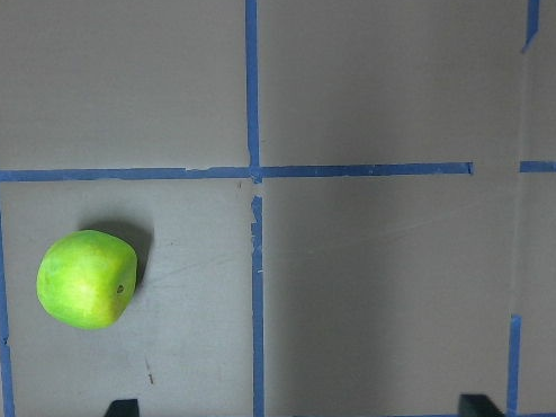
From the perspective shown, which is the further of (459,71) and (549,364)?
(549,364)

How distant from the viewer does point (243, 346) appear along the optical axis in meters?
0.49

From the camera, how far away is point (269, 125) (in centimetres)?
46.5

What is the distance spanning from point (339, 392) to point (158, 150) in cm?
28.2

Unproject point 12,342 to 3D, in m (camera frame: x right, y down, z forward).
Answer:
(-0.251, 0.126, 0.480)

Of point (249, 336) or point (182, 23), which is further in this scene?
point (249, 336)

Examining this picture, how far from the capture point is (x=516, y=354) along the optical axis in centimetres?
49.5

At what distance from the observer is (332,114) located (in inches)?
18.35

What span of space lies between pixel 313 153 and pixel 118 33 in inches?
7.87

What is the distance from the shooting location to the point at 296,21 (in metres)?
0.46

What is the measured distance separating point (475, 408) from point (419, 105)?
1.207 feet

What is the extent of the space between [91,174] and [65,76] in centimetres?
8.8

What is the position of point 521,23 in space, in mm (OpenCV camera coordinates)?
(209, -159, 462)

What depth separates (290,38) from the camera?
45.8cm

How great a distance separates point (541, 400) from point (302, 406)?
22.7 cm

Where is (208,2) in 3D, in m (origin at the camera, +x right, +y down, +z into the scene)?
(-0.060, -0.177, 0.452)

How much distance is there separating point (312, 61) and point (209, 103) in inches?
3.80

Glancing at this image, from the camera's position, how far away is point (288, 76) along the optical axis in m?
0.46

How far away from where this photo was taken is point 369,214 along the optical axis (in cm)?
47.7

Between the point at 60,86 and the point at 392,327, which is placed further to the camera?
the point at 392,327

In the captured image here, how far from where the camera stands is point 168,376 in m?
0.49
